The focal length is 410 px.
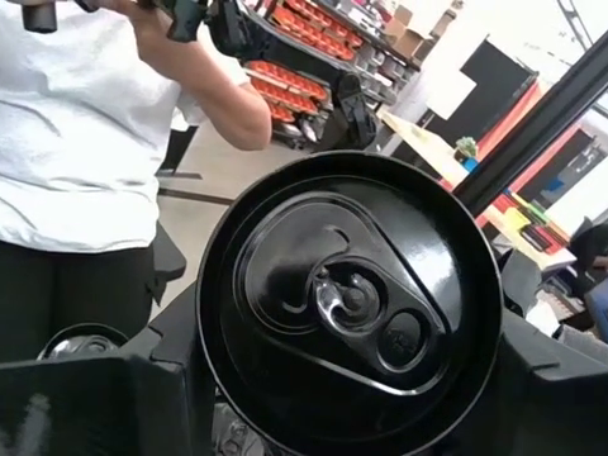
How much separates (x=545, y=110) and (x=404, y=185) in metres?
0.418

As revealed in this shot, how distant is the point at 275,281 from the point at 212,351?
0.019 metres

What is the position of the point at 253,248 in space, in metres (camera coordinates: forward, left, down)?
(0.089, 0.011, 0.005)

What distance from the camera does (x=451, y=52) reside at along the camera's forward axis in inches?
151.58

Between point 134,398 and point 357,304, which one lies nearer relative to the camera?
point 134,398

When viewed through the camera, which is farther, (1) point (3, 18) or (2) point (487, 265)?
(1) point (3, 18)

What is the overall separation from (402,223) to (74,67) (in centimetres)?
58.0

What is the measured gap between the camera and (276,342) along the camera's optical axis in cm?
8.3

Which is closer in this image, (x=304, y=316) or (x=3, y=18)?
(x=304, y=316)

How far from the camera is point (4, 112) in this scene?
52.5cm

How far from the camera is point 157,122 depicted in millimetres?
639

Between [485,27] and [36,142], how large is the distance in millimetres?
4069

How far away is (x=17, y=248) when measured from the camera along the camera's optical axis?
0.577 metres

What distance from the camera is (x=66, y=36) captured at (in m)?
0.507

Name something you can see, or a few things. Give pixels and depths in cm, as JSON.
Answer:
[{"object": "white shirt", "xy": [25, 141], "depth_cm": 54.5}]

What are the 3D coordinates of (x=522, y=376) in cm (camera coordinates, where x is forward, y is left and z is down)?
(7.1, -3.8, 2.6)

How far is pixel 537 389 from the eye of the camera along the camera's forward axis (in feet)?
0.220

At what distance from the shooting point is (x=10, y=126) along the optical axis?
53.3cm
